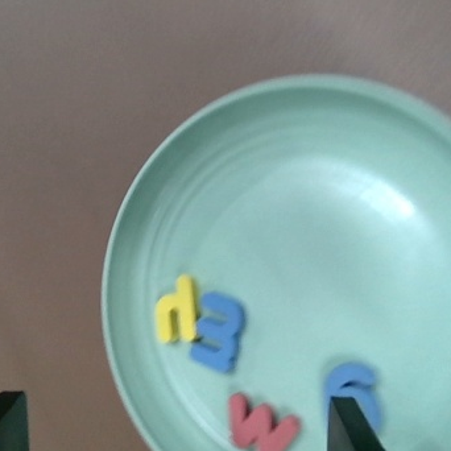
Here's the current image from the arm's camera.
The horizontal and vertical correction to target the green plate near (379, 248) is 8.6 cm right and 4.7 cm up.
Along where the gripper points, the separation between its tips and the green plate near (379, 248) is 7.0 cm.
